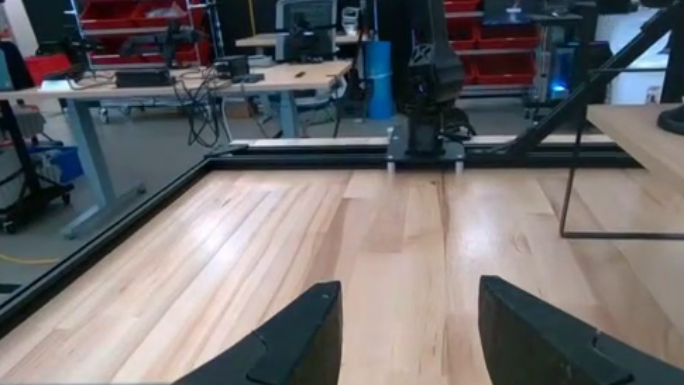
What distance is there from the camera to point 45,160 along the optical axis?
3.106 metres

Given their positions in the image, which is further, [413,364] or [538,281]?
[538,281]

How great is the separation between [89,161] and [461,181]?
2721 millimetres

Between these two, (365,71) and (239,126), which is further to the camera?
(365,71)

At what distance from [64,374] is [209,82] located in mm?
1991

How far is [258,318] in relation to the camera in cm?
40.9

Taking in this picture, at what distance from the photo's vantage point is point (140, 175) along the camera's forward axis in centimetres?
347.8

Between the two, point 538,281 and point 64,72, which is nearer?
point 538,281

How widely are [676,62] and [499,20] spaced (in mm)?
4016

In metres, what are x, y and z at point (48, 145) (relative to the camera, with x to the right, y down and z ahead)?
(-1.986, -0.311, 3.238)

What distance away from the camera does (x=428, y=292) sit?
0.421 metres

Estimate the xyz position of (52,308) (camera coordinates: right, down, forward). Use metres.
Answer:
(-0.277, 0.112, 0.448)

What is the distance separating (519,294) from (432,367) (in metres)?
0.268

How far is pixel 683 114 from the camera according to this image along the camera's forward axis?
0.346 metres

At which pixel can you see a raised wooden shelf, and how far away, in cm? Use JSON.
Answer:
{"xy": [650, 124], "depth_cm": 36.9}

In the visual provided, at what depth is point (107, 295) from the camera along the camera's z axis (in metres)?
0.461

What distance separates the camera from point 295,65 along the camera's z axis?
260.0cm

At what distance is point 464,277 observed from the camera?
442 mm
